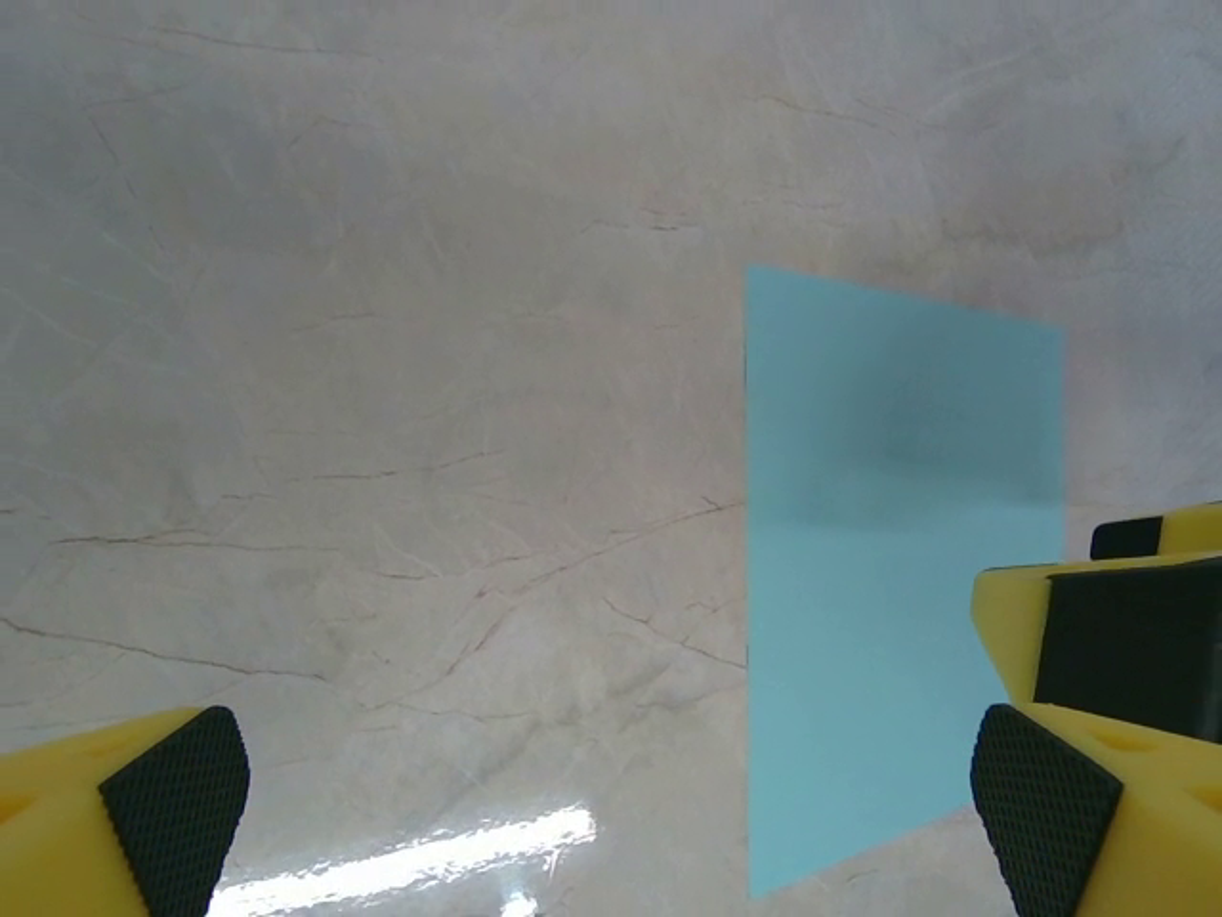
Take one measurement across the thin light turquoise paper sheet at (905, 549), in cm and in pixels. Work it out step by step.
Real size ≈ 18.9 cm
Endpoints: (905, 297), (905, 830)
Size in pixels = 830 - 297 = 533 px
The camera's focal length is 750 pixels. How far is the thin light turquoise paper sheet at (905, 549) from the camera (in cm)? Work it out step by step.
Distance = focal length × real size / size in pixels = 750 × 18.9 / 533 = 26.6 cm
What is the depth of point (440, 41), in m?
0.17
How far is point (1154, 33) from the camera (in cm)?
38.6
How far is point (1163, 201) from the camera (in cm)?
39.1
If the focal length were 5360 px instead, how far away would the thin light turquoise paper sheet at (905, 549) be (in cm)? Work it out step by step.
Distance = focal length × real size / size in pixels = 5360 × 18.9 / 533 = 190.1 cm
